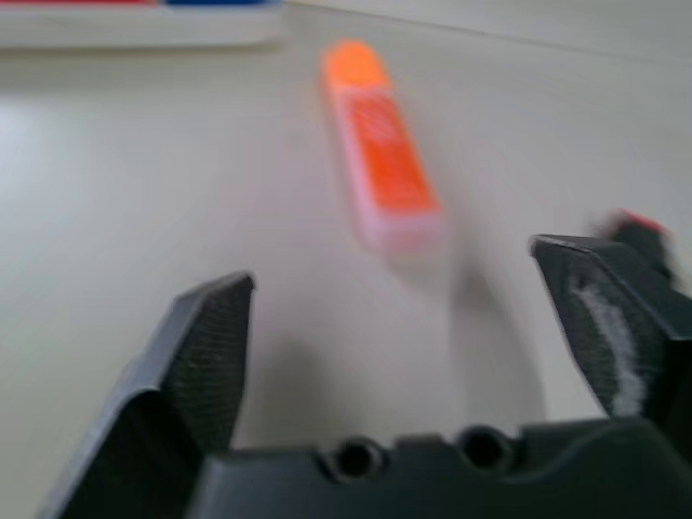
Report the depth value at the spot at (549, 265).
Roughly 93 mm.
The spot at (443, 289) or the spot at (193, 438), which one's closer?
The spot at (193, 438).
camera to the spot at (465, 386) distance pls
Roughly 107 mm.
how far is it the spot at (465, 386) to the spot at (663, 269)
Roughly 73 mm.
Which is nearer to the camera, would you say: the spot at (235, 367) or the spot at (663, 269)?
The spot at (235, 367).
